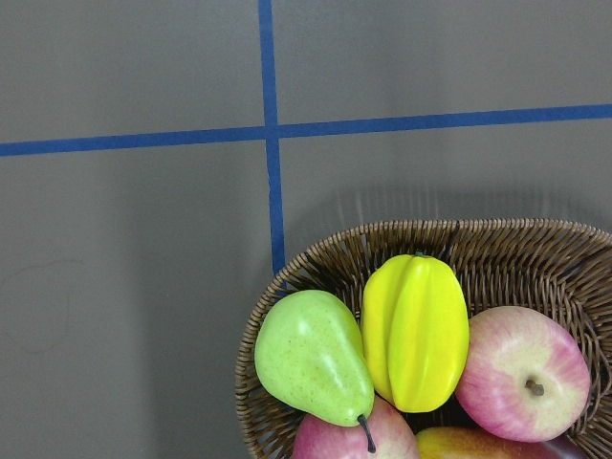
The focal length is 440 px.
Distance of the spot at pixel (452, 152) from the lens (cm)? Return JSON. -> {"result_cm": 33.4}
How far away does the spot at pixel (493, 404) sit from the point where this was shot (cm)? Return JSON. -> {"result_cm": 26.4}
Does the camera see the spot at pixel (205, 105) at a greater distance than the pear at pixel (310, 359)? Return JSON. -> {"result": true}
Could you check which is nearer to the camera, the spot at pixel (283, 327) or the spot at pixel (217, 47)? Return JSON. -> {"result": "spot at pixel (283, 327)"}
